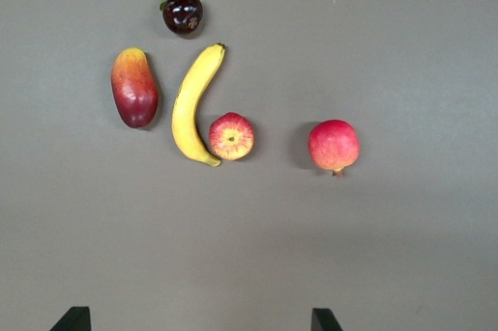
Operator: Considering only width, is the apple at (231,131) narrow enough to pass between fingers opened to 3 cm? Reply YES or NO.
Robot: NO
Operator: the move from the apple at (231,131) to the banana at (205,67) in camera left/right, up/down, forward/back? Report lengths in centimetres. Count left and down and forward as positive.
Robot: (+4.0, -10.0, +0.9)
